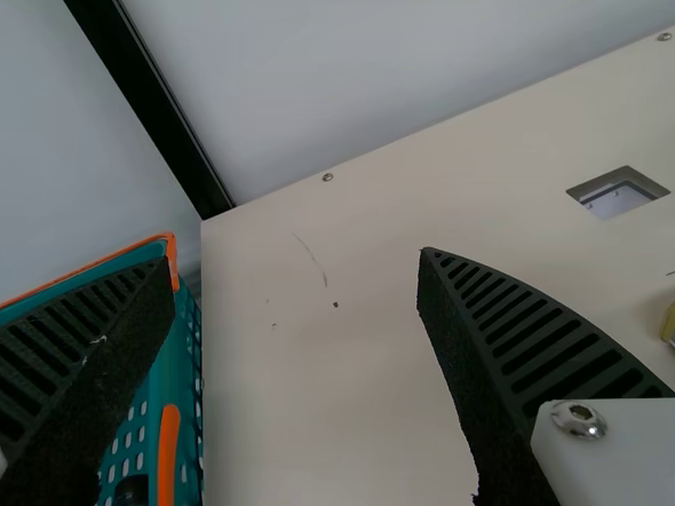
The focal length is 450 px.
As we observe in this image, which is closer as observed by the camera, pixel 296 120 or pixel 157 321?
pixel 157 321

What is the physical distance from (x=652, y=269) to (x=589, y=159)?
141 millimetres

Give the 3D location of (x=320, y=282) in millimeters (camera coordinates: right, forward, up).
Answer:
(-16, 416, -27)

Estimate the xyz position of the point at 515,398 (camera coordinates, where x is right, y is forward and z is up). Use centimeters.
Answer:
(3.1, 7.8, -2.6)

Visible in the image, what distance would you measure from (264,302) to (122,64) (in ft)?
0.89

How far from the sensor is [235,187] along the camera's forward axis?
58.2 centimetres

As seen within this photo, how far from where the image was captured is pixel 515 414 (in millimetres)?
75

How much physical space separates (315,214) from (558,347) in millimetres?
412

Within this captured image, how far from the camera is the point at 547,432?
67 mm

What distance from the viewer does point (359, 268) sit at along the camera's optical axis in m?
0.41

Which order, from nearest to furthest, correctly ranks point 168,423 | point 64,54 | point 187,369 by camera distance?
point 168,423 < point 187,369 < point 64,54

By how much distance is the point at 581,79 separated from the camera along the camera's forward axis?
1.708 ft

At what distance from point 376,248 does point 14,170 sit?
427 millimetres

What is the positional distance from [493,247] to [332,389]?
0.600 ft

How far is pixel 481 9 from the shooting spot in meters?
0.53

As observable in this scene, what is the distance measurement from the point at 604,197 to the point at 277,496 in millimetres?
358

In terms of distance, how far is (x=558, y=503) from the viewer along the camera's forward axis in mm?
62

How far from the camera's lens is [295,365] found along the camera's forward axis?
36.0cm

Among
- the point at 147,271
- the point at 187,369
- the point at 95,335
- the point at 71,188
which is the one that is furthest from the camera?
the point at 71,188

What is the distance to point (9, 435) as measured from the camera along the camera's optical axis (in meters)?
0.07

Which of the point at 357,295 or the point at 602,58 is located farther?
the point at 602,58

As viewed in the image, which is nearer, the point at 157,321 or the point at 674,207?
the point at 157,321

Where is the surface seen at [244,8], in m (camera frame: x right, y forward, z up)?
(-0.098, 0.462, 0.256)
